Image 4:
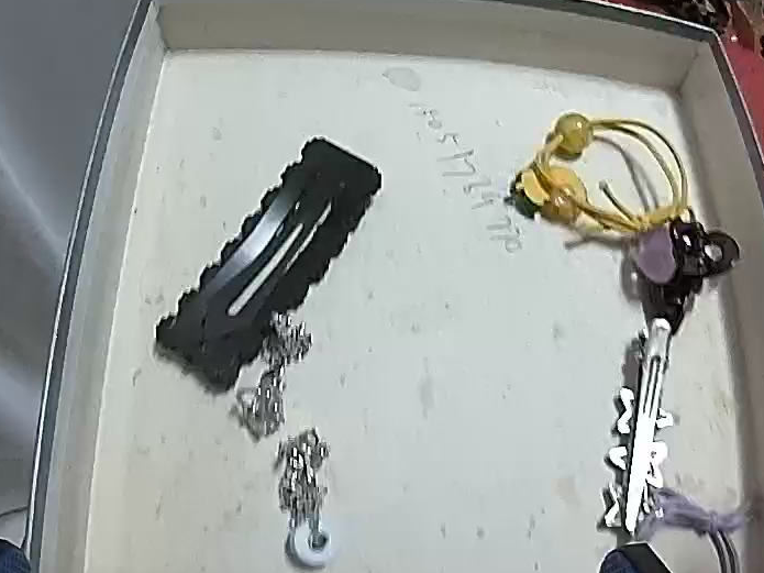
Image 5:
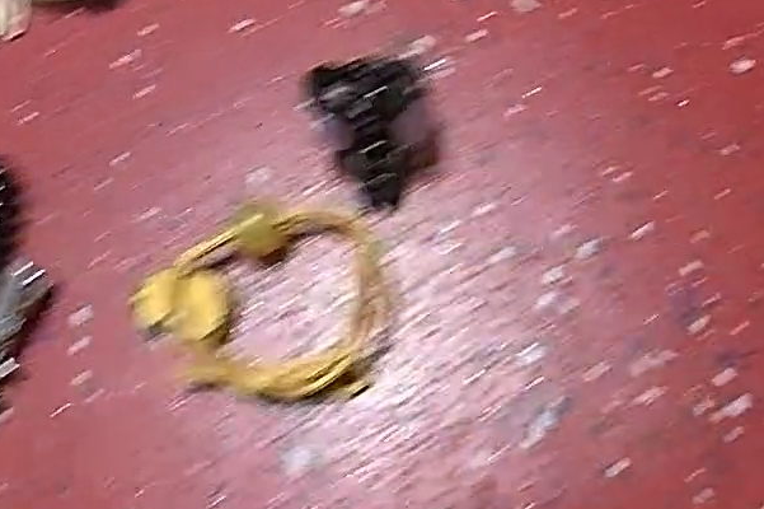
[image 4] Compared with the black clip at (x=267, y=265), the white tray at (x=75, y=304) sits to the left in the photo.
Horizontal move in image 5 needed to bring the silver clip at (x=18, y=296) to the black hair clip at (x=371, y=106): right.
